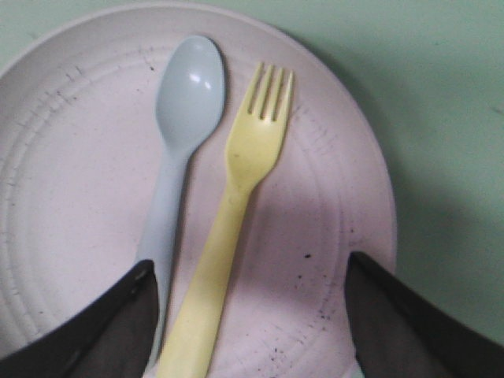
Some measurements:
Q1. Turning the picture 90 degrees anticlockwise into portrait, which half would hold the plate at (81, 143), the bottom or top?
A) bottom B) top
A1. A

Q2. If the plate at (81, 143) were shoved to the right across the picture, would it head toward the edge or the middle?
A) the middle B) the edge
A2. A

